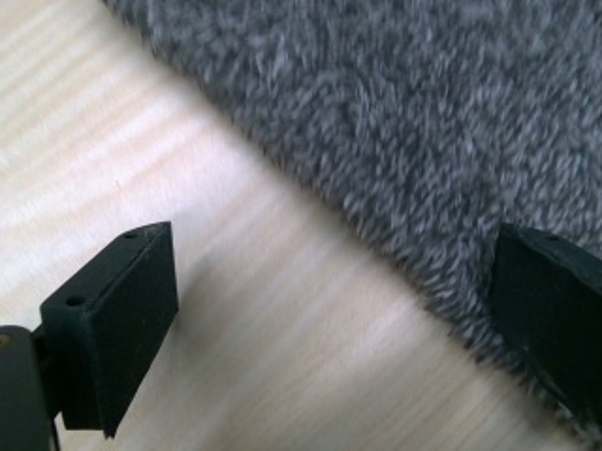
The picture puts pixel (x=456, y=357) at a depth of 10.2cm.
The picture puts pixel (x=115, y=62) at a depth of 12.5cm.
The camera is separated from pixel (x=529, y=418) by 9.8cm.
